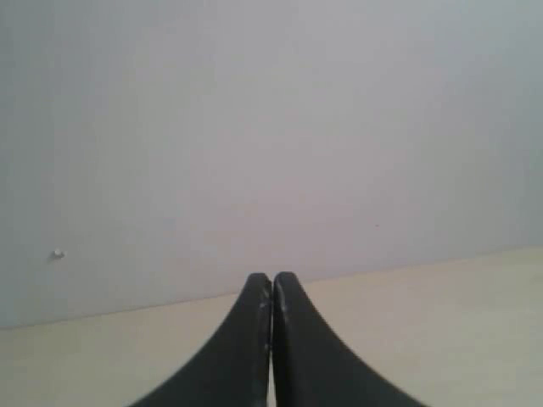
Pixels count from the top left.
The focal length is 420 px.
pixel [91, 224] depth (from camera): 70 cm
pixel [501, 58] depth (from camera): 59 cm
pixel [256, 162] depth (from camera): 66 cm
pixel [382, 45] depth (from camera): 60 cm
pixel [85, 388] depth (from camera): 53 cm
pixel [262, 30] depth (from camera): 60 cm
